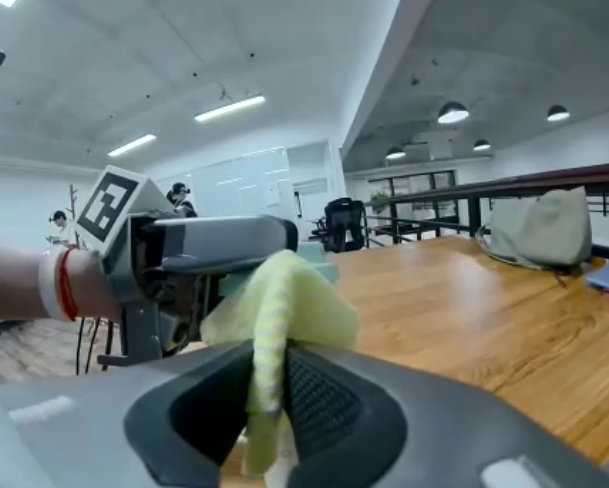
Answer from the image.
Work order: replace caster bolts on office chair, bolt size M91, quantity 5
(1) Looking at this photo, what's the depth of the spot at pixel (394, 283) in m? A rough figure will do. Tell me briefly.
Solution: Somewhere near 0.6 metres.
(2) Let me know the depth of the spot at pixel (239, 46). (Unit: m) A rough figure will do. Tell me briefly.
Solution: About 2.4 metres.
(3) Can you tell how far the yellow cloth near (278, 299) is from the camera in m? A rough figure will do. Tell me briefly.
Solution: Maybe 0.1 metres.
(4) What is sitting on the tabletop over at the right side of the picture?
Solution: It is a pale greenish-grey bag.
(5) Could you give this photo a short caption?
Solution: Gripper holding a cloth by a wooden table
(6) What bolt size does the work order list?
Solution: M91
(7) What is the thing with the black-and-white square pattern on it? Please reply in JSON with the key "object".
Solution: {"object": "fiducial marker"}
